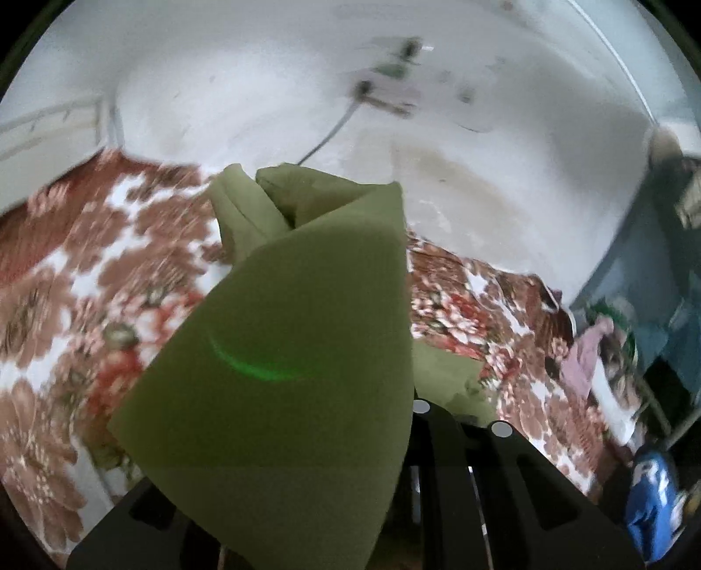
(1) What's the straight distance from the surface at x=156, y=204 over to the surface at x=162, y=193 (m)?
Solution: 0.054 m.
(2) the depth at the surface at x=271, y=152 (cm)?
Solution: 67.8 cm.
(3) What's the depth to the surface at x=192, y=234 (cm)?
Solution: 50.1 cm.
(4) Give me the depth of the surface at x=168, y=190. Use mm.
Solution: 548 mm.
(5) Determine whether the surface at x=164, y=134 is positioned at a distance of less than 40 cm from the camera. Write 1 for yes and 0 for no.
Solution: 0
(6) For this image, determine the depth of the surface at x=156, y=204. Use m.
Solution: 0.501 m.
